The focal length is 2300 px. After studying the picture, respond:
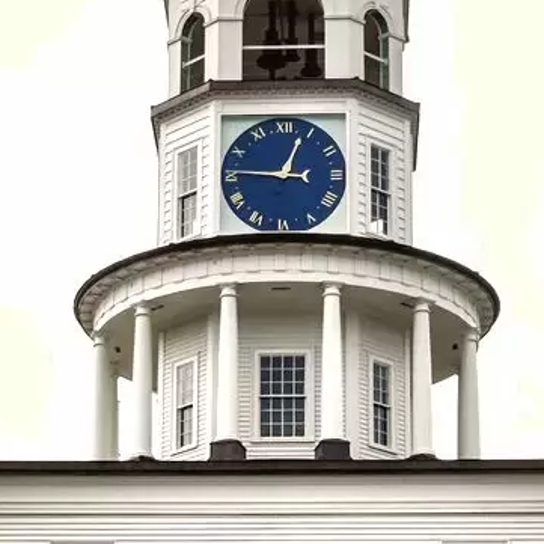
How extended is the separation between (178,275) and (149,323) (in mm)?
1310

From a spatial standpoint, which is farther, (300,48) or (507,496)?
(300,48)

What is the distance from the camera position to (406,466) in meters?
42.4

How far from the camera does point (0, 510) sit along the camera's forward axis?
141 feet

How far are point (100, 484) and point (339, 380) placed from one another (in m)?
5.71

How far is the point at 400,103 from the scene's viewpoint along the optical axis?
1965 inches

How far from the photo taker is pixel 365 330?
47804mm

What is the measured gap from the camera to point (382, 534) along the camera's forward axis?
4257 centimetres

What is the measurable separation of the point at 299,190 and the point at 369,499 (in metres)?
8.46

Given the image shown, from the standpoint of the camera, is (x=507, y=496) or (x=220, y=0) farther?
(x=220, y=0)

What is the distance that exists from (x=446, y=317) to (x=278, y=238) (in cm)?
424

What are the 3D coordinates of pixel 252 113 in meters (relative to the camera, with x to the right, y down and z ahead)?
(-0.42, -3.37, 49.07)

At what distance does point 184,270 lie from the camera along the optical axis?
46.8 metres

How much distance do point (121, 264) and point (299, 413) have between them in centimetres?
477

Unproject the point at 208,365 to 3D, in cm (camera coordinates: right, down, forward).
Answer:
(-131, 193, 4759)

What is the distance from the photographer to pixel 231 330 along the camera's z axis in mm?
45937

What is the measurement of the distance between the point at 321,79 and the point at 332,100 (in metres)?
0.59

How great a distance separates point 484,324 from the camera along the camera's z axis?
49.9 meters

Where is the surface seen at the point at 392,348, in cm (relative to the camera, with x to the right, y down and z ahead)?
(253, 161, 4824)

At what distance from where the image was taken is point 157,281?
154ft
